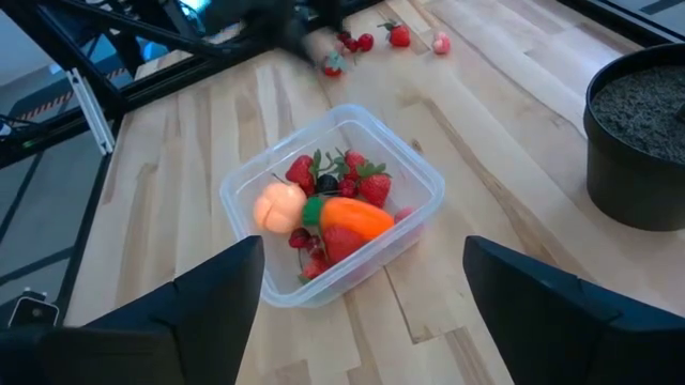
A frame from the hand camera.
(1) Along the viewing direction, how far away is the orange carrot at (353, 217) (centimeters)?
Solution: 32 cm
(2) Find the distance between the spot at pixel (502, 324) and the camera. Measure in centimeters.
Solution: 9 cm
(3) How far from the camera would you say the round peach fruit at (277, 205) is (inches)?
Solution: 13 in
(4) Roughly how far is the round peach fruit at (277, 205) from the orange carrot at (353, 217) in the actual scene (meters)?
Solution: 0.08 m
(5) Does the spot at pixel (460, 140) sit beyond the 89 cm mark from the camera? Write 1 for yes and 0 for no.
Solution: 0
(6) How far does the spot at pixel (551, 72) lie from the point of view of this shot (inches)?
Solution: 16 in
